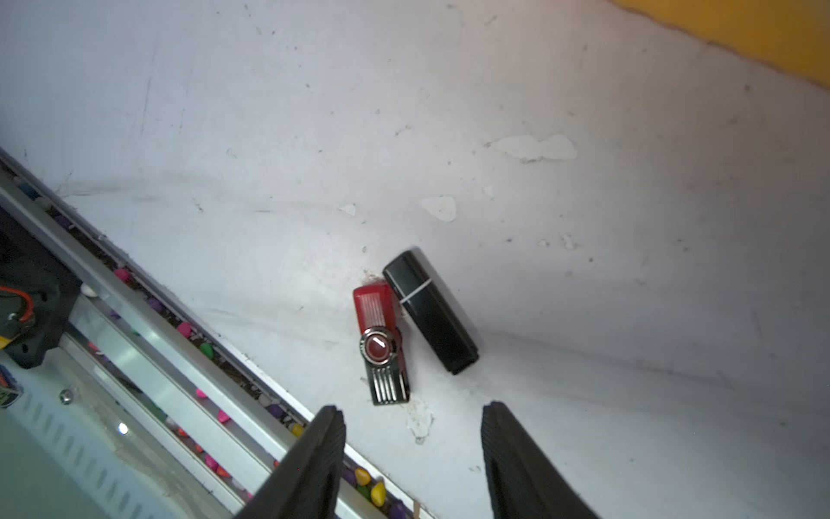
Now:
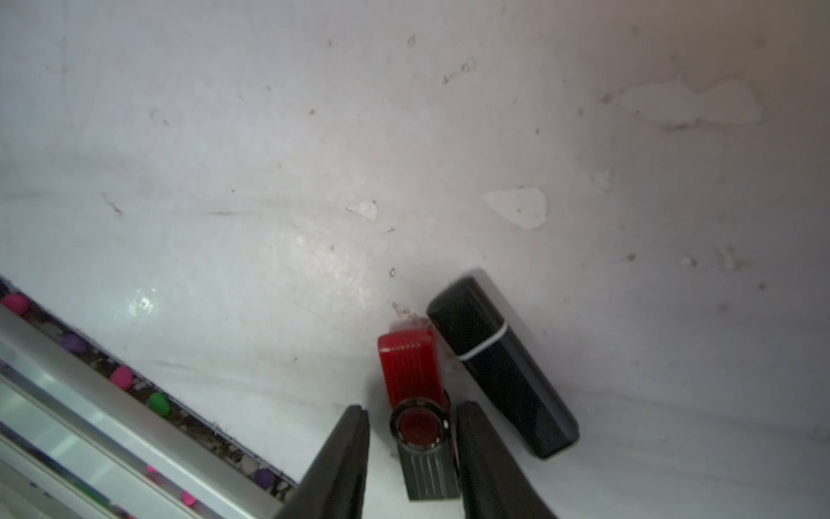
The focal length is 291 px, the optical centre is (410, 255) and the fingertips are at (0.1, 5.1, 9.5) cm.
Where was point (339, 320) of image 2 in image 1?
[330, 281]
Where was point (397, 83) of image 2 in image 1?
[369, 135]
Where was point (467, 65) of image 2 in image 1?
[408, 125]
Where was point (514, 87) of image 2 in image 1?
[435, 138]
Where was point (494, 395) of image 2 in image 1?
[423, 328]
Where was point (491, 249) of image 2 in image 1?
[424, 234]
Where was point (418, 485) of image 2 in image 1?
[378, 391]
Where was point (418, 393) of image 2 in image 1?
[376, 326]
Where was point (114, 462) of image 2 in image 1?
[175, 386]
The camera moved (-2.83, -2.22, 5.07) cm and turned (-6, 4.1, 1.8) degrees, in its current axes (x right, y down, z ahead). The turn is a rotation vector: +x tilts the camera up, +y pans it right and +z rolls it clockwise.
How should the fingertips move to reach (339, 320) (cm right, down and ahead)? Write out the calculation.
Same point in image 1: (330, 281)
Lens distortion: small
Without the rotation = (330, 281) rotated by (6, -4.1, -1.8) degrees = (308, 254)
Parallax in y = 254 − 320 = -66 px
Pixels from centre = 254 − 255 = -1 px
Depth = (focal length × move down − pixels from centre × move ahead) / parallax = (291 × (-2.22) − (-1) × 5.07) / (-66) = (-646.02 − (-5.07)) / (-66) = -640.95 / (-66) = 9.7 cm
Right of the camera ≈ -2.3 cm
Down from the camera ≈ 2.0 cm
From the fingertips = (right, down, depth) − fingertips = (-2.3, 2.0, 9.7) − (0.1, 5.1, 9.5) = (-2.4, -3.1, 0.2) cm
If I closed now, would that point be between the fingertips? no
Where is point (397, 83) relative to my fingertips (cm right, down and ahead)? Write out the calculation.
Same point in image 1: (369, 135)
Lens distortion: small
Without the rotation = (369, 135) rotated by (6, -4.1, -1.8) degrees = (340, 97)
Parallax in x = 340 − 397 = -57 px
Pixels from centre = 340 − 410 = -70 px
Depth = (focal length × move right − pixels from centre × move ahead) / parallax = (291 × (-2.83) − (-70) × 5.07) / (-57) = (-823.53 − (-354.9)) / (-57) = -468.63 / (-57) = 8.2 cm
Right of the camera ≈ -0.4 cm
Down from the camera ≈ -4.5 cm
From the fingertips = (right, down, depth) − fingertips = (-0.4, -4.5, 8.2) − (0.1, 5.1, 9.5) = (-0.5, -9.6, -1.3) cm
If I closed now, would that point be between the fingertips? no
